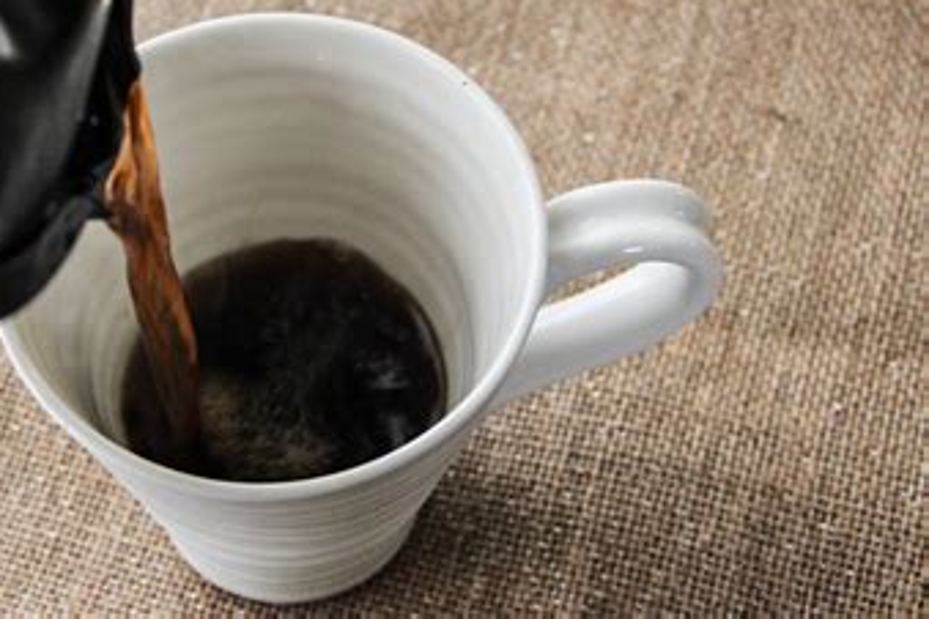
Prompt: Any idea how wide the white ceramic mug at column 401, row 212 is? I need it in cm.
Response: 11.9 centimeters

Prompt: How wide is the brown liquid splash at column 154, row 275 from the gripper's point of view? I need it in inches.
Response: 0.3 inches

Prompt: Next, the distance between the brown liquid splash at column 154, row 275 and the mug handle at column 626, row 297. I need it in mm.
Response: 80 millimeters

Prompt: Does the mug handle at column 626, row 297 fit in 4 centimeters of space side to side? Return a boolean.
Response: true

